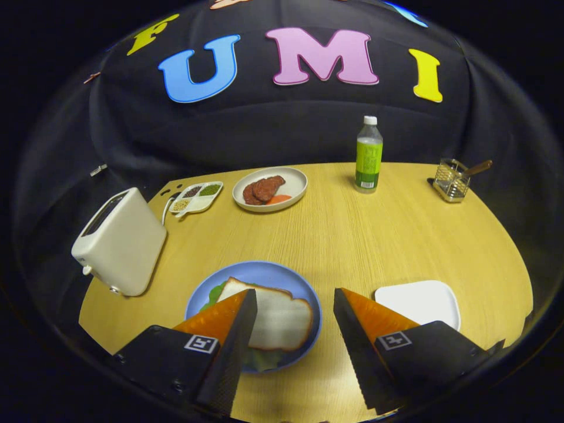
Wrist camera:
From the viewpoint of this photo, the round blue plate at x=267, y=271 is 29 cm away.
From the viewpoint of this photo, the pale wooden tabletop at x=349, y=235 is 36 cm away.
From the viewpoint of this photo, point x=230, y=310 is 11 cm away.
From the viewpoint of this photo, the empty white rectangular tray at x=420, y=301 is 21 cm away.
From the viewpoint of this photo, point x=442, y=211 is 35 cm away.
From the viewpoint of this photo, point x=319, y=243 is 35 cm away.
